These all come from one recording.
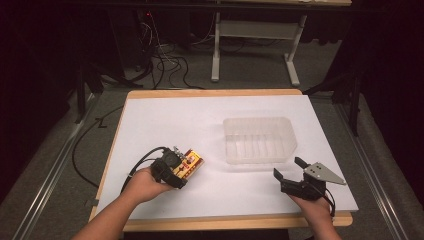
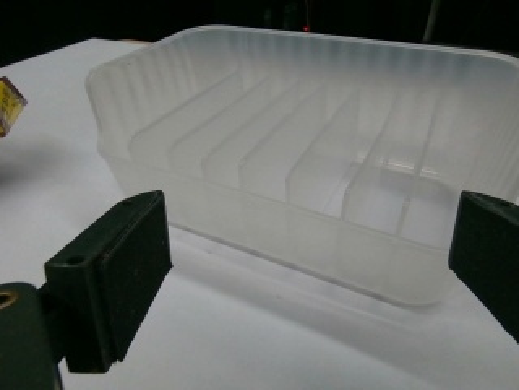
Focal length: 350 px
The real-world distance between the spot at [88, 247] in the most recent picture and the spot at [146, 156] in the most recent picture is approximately 6.3 in.
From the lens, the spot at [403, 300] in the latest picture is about 6.8 in away.
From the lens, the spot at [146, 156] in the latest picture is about 8.7 in away.
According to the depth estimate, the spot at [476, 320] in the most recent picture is 6.7 in from the camera.
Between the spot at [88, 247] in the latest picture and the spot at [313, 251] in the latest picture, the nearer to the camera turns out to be the spot at [88, 247] in the latest picture.
